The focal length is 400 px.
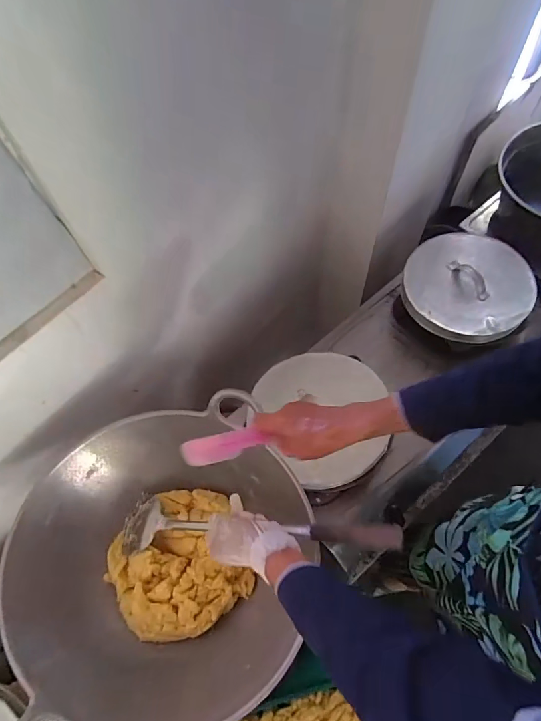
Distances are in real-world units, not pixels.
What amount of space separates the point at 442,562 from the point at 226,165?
0.790m

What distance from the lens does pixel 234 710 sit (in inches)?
17.54

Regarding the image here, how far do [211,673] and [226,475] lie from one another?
0.980 feet

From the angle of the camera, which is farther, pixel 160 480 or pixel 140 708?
pixel 160 480

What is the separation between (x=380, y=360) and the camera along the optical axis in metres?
0.852

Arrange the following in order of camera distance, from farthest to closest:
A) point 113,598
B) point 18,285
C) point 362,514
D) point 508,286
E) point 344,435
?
point 508,286 → point 362,514 → point 113,598 → point 18,285 → point 344,435

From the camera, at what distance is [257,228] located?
88.4 centimetres

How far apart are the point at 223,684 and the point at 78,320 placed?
0.562 m

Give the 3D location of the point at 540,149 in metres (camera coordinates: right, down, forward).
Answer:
(0.591, -0.437, 0.943)

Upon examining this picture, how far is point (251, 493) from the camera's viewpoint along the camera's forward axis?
0.641 m

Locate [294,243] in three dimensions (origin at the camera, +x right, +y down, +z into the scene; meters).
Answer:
(0.057, -0.238, 0.945)

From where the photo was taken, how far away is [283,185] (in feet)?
2.771

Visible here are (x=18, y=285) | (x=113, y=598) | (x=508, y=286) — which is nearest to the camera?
(x=18, y=285)

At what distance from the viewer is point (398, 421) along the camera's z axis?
43.2cm

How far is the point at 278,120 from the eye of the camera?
74.9cm

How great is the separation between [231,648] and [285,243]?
0.789 m

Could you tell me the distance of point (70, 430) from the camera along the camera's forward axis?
71.7cm

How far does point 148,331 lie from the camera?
78.3 centimetres

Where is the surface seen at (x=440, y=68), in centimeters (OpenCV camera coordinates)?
(35.5, -57.5, 93.5)

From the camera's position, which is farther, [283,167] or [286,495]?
[283,167]

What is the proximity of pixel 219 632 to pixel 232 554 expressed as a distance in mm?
208

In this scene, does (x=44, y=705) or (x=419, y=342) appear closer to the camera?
(x=44, y=705)

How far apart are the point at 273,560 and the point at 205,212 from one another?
64.9 centimetres
